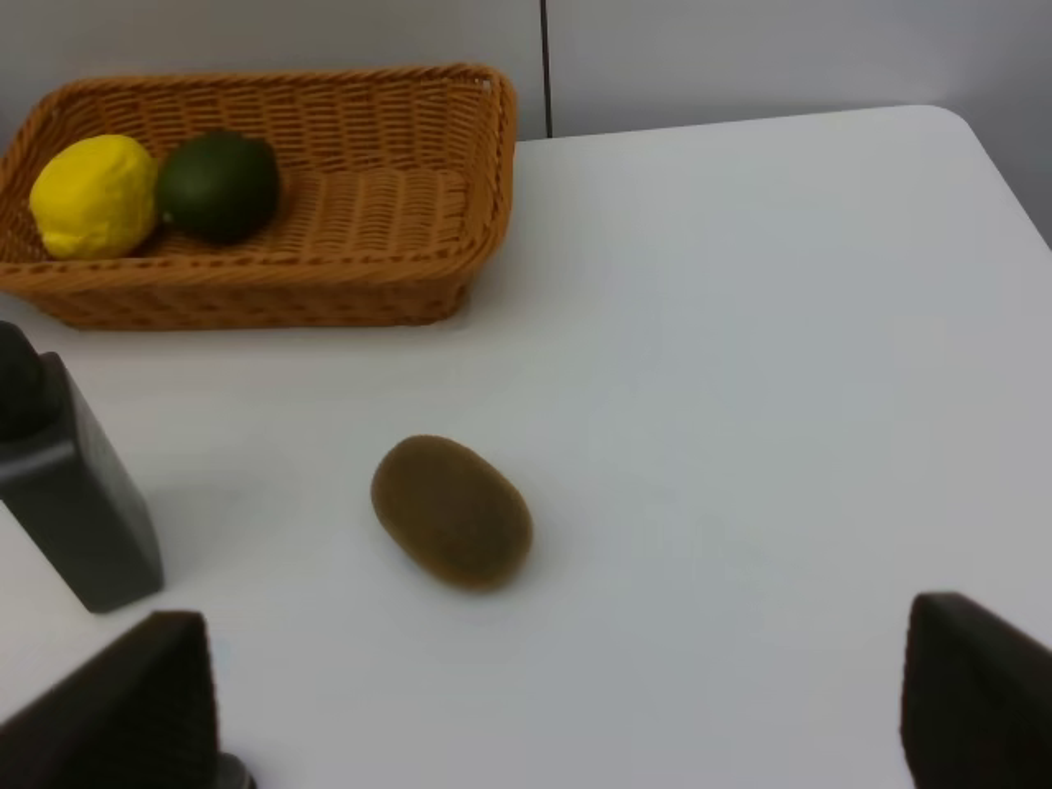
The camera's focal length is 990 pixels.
(1) What is the length of the brown fruit @ [452, 510] at its widest or tallest, whichever is longer? Roughly is fine.
Solution: In real life, the brown fruit @ [452, 510] is about 0.08 m long.
(2) Estimate the distance between the camera and the dark green bottle @ [66, 487]. Roughly is fine.
Solution: By my estimate, the dark green bottle @ [66, 487] is 0.38 m from the camera.
(3) How far away from the viewer does the brown fruit @ [452, 510] sit? Roughly is fine.
Solution: The brown fruit @ [452, 510] sits 0.43 m from the camera.
(4) What gripper opening do I need for the brown fruit @ [452, 510]? Roughly is fine.
Solution: Width-wise, the brown fruit @ [452, 510] comes in at 0.05 m.
